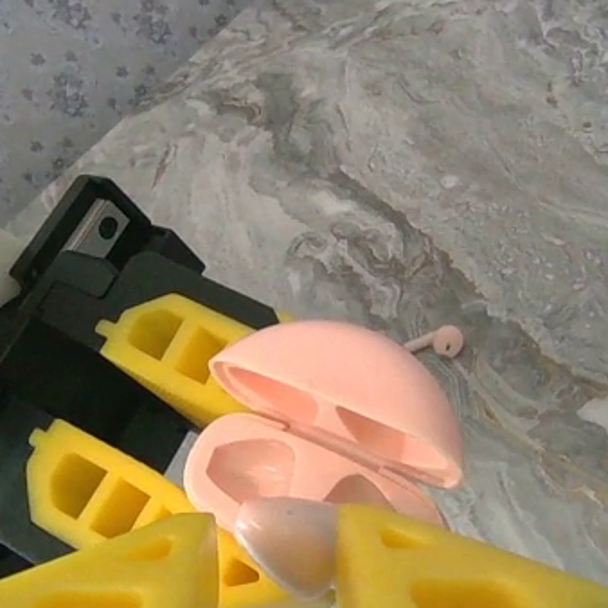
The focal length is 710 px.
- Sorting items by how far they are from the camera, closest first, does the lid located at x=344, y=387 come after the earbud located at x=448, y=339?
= no
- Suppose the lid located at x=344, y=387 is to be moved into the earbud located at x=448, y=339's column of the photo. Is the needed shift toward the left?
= no
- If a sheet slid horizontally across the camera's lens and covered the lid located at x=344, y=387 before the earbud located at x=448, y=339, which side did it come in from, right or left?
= left
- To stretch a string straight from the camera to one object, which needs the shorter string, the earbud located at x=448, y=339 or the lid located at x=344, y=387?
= the lid
